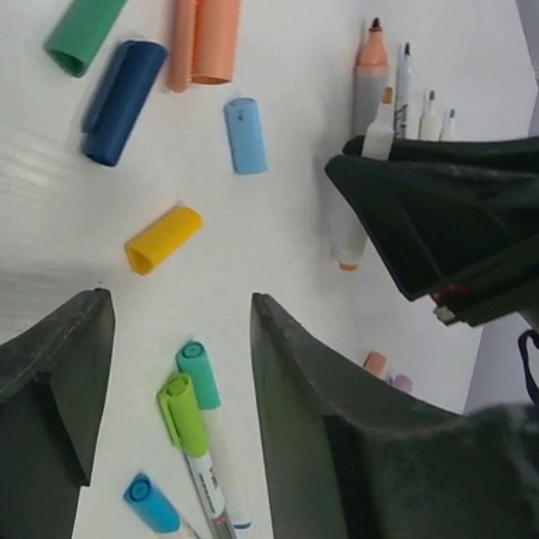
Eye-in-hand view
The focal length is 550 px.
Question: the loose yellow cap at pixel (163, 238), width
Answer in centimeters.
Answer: 1.4

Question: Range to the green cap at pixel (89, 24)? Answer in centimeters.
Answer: 15.3

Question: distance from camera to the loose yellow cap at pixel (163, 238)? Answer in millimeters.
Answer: 196

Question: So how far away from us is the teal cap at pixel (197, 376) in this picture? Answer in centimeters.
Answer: 22.7

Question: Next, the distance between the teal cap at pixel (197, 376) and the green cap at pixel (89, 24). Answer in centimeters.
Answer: 14.1

